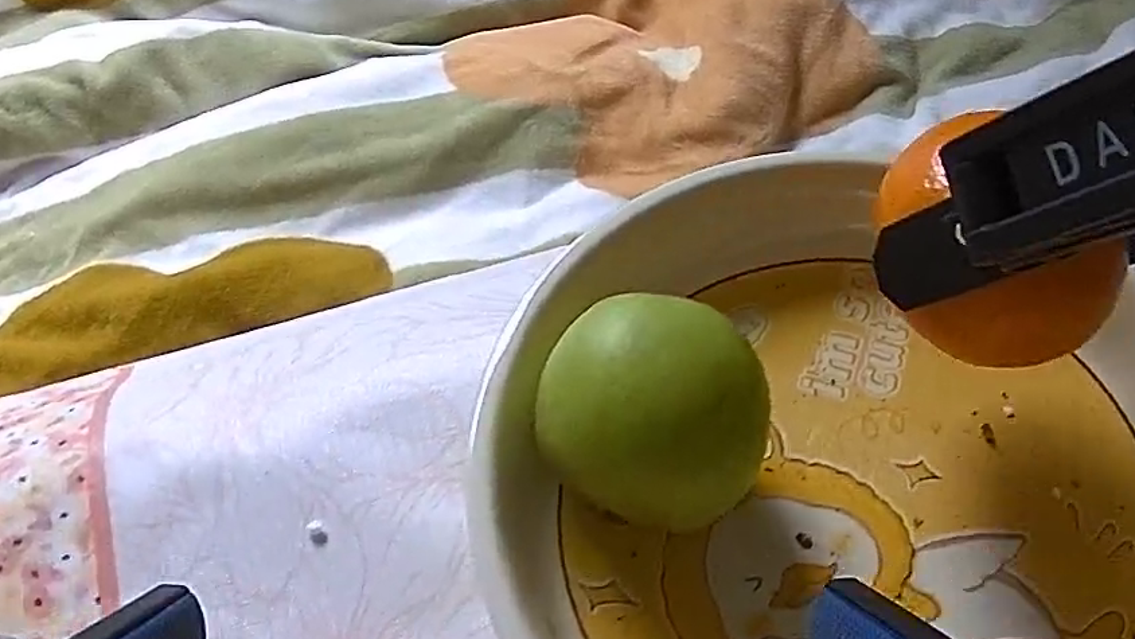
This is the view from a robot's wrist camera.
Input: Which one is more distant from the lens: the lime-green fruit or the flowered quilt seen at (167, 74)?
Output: the flowered quilt
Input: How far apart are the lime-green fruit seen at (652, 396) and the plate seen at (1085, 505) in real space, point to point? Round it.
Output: 0.13 m
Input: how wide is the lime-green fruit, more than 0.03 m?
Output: yes
